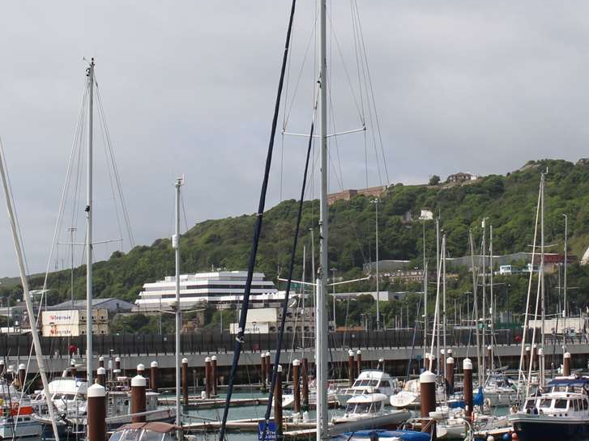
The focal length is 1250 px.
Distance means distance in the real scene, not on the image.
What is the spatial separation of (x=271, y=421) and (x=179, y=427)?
16.2 meters

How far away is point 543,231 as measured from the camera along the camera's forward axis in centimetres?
7053

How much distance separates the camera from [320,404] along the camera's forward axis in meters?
31.6

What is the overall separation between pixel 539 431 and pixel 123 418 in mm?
18750

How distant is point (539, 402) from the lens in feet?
193

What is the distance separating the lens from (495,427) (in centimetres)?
5984

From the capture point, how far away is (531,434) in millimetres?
56943

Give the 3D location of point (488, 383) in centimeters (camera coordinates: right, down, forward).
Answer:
(1224, 1030, 7884)

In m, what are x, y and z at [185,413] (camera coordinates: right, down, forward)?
(-5.25, 9.35, 61.38)

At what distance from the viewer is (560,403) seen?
2313 inches

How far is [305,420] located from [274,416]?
5.47 ft

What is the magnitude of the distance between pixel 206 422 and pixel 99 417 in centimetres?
2688

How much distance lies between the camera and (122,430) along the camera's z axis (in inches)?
1672

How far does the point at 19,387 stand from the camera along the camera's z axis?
76279 millimetres

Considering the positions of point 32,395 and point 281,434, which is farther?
point 32,395

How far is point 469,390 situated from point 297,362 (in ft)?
46.3

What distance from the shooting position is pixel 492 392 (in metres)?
75.8

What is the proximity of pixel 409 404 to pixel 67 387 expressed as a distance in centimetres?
1847

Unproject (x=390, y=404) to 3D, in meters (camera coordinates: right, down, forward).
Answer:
(5.16, 9.82, 67.12)

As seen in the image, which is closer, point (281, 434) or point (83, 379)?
point (281, 434)
